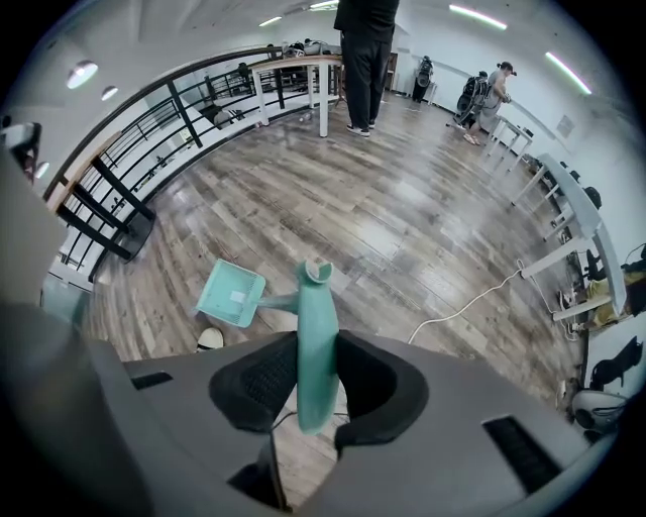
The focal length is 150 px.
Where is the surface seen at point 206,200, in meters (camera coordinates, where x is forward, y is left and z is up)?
(0.947, 0.851, 0.411)

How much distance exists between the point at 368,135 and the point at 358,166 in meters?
0.651

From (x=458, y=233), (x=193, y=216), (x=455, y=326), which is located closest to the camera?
(x=455, y=326)

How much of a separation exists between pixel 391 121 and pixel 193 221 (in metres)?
2.634

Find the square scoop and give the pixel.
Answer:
(232, 293)

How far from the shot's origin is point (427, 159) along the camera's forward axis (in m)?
1.175

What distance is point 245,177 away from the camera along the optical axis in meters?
1.038

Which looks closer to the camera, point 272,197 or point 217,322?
point 217,322

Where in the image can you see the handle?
(316, 302)

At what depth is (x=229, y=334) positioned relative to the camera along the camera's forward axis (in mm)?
578

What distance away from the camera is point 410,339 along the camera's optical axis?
1.826ft

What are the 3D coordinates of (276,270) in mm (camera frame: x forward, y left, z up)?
(709, 212, -70)

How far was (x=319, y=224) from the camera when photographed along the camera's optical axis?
0.818 meters

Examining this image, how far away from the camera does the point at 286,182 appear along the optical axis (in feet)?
3.231

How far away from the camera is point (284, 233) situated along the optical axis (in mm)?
797

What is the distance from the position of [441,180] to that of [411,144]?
617 mm

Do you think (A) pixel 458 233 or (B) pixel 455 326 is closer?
(B) pixel 455 326

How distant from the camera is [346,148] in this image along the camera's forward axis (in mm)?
1187

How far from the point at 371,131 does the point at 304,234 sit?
158.0 cm
